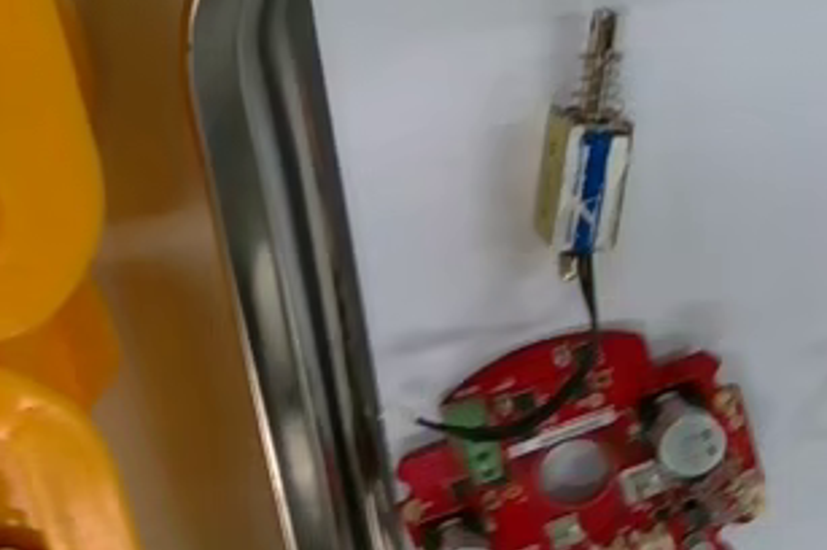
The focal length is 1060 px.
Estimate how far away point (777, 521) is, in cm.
29.5
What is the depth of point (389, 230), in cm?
24.5
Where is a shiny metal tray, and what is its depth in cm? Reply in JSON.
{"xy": [254, 66], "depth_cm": 20.3}
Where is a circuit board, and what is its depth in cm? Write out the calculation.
Pixel: (629, 502)
Edge pixels: (410, 537), (753, 444)
Size in the image = √((753 - 410)² + (537 - 444)²) = 355 px
True size ≈ 9.1 cm
Distance from the camera = focal length × true size / size in the image = 1060 × 9.1 / 355 = 27.2 cm
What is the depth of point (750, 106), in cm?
24.2
